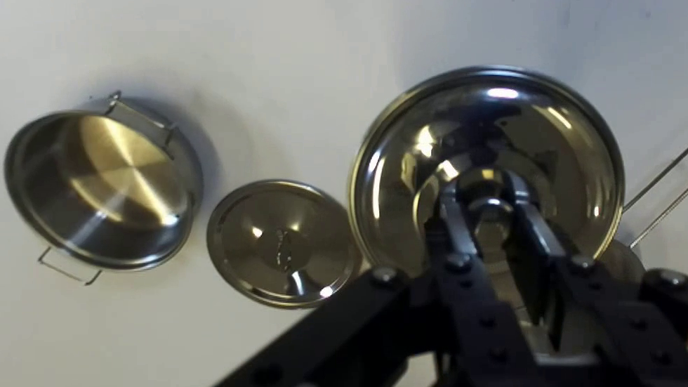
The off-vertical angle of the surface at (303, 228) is 90°.
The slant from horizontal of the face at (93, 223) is 79°.
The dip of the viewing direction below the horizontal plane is 59°.
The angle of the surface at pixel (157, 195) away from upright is 89°.
